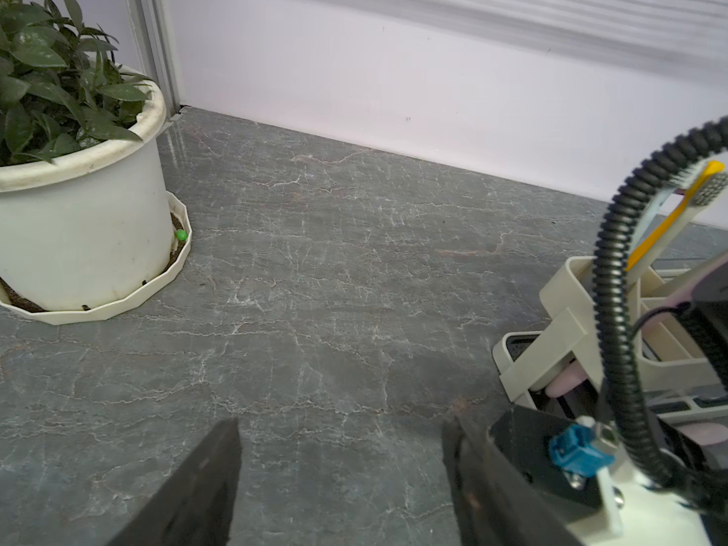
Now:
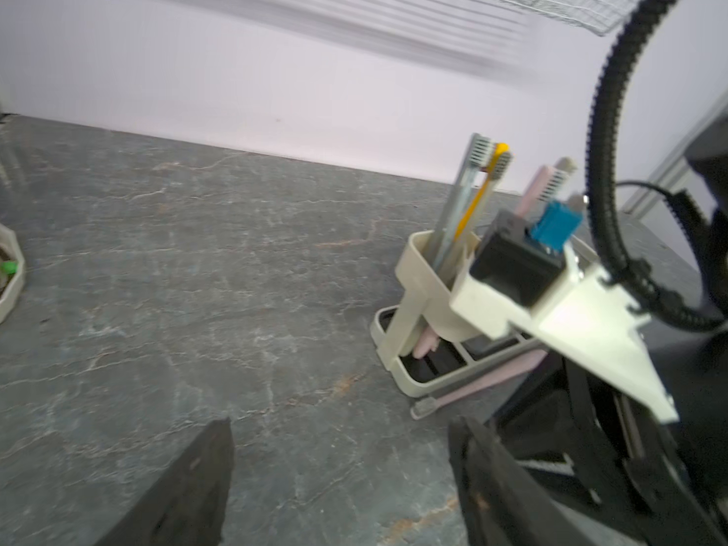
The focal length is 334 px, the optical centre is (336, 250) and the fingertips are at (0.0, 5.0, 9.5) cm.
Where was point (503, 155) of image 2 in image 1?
[716, 176]
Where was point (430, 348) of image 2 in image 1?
[571, 390]
